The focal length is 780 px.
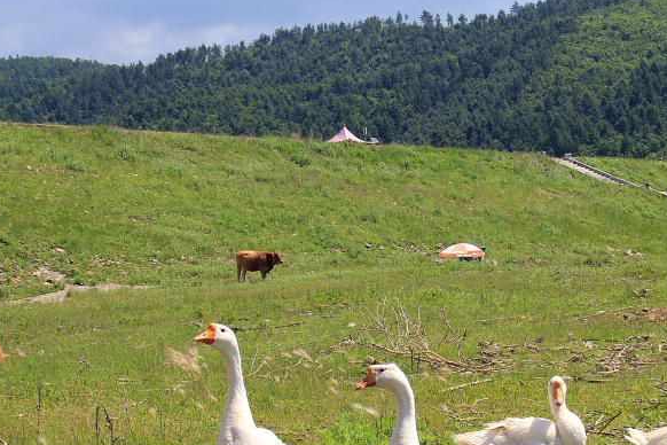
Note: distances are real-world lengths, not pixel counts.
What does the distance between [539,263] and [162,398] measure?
2337 cm

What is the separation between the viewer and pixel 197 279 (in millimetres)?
30582

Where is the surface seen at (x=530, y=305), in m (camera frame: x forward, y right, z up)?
(20.17, 5.19, -2.19)

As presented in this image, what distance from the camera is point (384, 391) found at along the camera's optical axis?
41.7 ft

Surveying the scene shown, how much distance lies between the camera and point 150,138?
4853 cm

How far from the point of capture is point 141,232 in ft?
116

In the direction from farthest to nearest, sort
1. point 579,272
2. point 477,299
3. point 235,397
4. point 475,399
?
point 579,272, point 477,299, point 475,399, point 235,397

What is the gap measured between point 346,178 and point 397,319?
3037 cm

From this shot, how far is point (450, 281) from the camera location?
82.8 ft

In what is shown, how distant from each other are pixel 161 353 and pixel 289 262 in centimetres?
1856

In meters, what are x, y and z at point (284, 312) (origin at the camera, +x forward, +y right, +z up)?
(20.80, -1.26, -2.38)

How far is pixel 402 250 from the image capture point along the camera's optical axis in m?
37.8

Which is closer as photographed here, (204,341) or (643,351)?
(204,341)

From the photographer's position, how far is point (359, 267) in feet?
109

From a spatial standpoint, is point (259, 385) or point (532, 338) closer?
point (259, 385)

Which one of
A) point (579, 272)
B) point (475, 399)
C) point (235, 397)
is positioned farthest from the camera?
point (579, 272)

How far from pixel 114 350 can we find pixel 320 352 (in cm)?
438

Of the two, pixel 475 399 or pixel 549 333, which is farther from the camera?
pixel 549 333

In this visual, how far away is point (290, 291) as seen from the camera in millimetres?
23645

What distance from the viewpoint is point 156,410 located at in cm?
1166

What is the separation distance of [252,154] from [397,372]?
43843 millimetres

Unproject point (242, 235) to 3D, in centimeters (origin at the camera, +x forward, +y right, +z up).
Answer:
(3748, -422, -65)

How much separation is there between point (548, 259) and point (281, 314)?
17.6 meters
